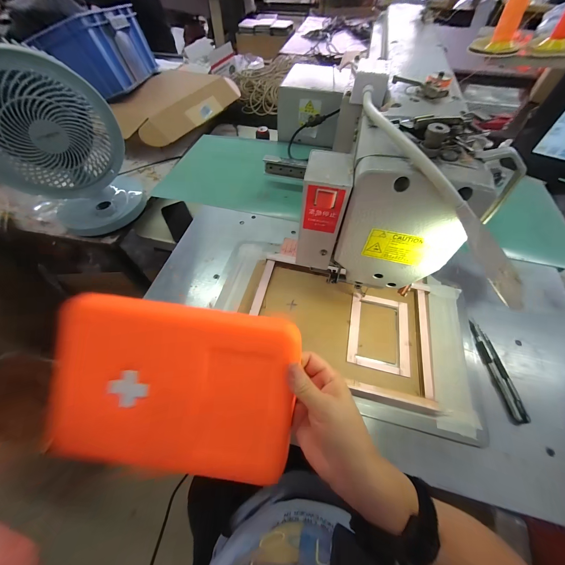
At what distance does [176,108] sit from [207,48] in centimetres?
53.6

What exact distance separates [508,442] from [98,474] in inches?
28.59

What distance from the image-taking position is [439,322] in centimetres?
39.4

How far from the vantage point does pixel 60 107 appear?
399 millimetres

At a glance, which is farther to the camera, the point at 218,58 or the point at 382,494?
the point at 218,58

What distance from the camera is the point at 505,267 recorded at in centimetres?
20.2

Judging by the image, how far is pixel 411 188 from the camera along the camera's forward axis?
0.645 ft

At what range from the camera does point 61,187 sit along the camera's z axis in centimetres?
49.4

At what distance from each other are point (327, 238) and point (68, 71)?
1.657 feet

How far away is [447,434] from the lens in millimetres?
305

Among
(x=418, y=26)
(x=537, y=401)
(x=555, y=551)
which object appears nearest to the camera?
(x=537, y=401)

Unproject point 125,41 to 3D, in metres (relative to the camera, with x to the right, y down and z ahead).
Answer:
(-0.514, -0.790, 0.776)

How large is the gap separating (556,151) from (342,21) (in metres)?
1.879

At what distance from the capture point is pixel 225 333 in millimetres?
246

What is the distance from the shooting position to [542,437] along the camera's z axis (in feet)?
1.005

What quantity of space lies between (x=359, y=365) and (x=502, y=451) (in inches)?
7.76

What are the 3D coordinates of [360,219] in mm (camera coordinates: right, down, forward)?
(75, -60, 226)

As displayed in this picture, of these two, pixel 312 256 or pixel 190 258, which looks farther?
pixel 190 258

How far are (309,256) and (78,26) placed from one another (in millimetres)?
901

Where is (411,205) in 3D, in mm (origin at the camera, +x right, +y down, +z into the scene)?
(112, -66, 206)

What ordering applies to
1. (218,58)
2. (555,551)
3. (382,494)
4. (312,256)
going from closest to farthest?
(382,494) → (312,256) → (555,551) → (218,58)

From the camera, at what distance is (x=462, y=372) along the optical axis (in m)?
0.352

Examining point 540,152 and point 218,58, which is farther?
point 218,58
